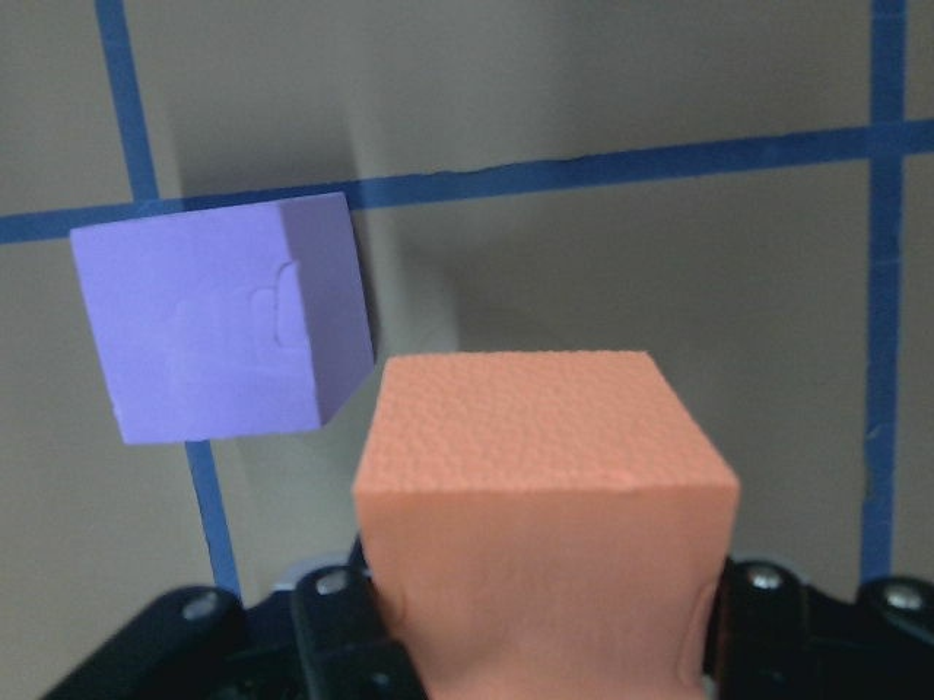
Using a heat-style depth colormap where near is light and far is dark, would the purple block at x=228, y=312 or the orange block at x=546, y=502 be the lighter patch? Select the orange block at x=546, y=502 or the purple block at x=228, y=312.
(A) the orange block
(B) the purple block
A
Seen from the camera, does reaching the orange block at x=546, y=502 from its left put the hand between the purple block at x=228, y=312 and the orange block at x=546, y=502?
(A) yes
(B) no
A
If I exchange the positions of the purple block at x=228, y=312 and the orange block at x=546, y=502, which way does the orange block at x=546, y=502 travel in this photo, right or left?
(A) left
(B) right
A
